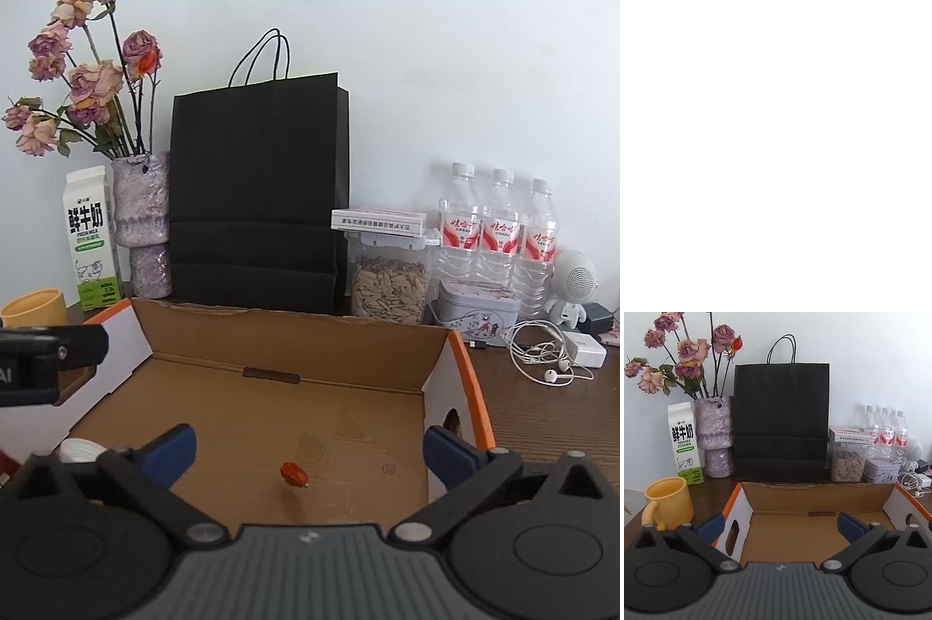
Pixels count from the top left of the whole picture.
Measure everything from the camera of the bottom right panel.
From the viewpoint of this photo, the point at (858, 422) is 53.8 cm away.
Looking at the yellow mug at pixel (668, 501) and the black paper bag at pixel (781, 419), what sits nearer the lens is the yellow mug.
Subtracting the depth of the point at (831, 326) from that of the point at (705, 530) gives -32.4 cm.
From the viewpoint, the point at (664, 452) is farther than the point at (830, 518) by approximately 28.3 cm.
